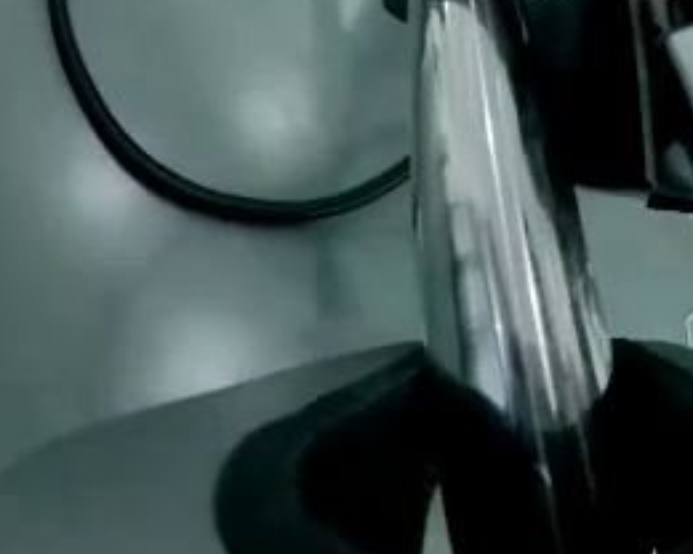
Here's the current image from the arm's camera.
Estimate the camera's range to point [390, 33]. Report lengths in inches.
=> 36.3 in
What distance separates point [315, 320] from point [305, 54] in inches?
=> 22.3 in
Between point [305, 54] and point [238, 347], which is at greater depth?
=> point [305, 54]
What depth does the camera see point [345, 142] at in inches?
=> 32.2 in
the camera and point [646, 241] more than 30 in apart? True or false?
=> true
